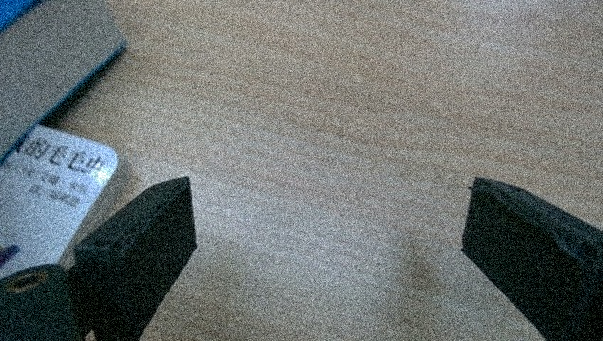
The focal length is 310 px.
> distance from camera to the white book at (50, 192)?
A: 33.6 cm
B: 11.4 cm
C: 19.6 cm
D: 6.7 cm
B
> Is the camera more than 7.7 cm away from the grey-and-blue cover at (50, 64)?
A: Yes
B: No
A
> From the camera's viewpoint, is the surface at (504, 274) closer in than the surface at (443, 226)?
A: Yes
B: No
A
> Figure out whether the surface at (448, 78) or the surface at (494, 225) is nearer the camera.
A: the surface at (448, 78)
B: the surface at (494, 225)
B
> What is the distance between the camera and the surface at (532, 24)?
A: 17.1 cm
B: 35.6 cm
A
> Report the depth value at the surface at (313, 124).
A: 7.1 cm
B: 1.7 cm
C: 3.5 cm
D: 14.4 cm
D
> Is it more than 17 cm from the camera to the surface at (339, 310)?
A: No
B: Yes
A
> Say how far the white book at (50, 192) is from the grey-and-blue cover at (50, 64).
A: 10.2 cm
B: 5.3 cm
B
